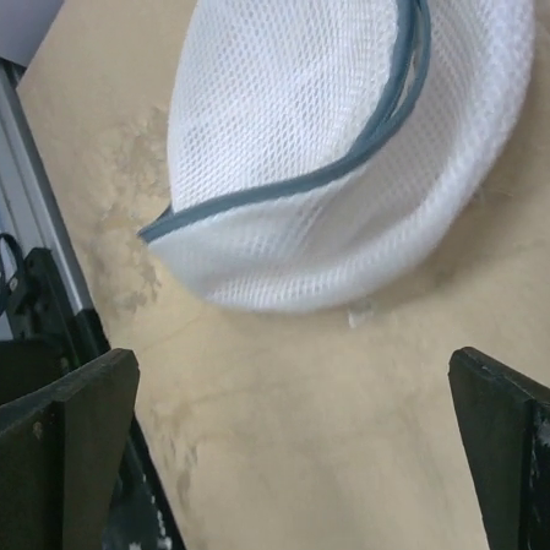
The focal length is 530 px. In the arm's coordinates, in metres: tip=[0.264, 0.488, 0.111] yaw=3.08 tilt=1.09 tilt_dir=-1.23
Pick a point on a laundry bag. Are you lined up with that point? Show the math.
Laundry bag: at (343, 110)
Where the gripper would land, going straight down: (429, 349)
Gap right in the picture ≈ -0.006 m
Gap up in the picture ≈ 0.086 m
Picture right, in the arm's axes = (cos(yaw), sin(yaw)) = (cos(3.08), sin(3.08)) = (-0.998, 0.062)
Picture up, in the arm's axes = (-sin(yaw), cos(yaw)) = (-0.062, -0.998)
Move = gap right × picture right + gap up × picture up = -0.006 × (-0.998, 0.062) + 0.086 × (-0.062, -0.998) = (0.001, -0.086) m
Target = tip + move = (0.264, 0.488) + (0.001, -0.086) = (0.265, 0.402) m
Length of the move = √(0.001² + (-0.086)²) = 0.086 m
Lined up (within 0.02 m)? 0.086 ≥ 0.02, so no
